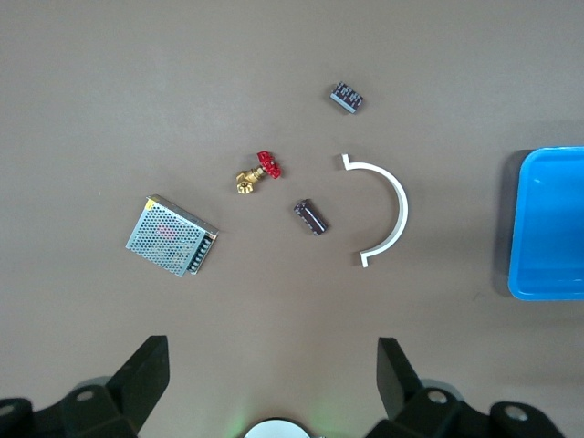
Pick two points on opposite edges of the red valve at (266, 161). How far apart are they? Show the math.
Physical size ≈ 4.9 cm
Opposite edges: (260, 151), (277, 177)
Apparent size = √((277 - 260)² + (177 - 151)²) = 31 px
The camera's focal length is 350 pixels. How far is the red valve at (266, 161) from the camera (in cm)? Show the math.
Depth = focal length · physical size / apparent size = 350 · 4.9 / 31 = 55.3 cm
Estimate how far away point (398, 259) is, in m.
0.64
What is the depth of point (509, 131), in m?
0.58
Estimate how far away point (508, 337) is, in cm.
66.6
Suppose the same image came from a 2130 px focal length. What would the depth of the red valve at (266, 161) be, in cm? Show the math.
Depth = focal length · physical size / apparent size = 2130 · 4.9 / 31 = 336.7 cm
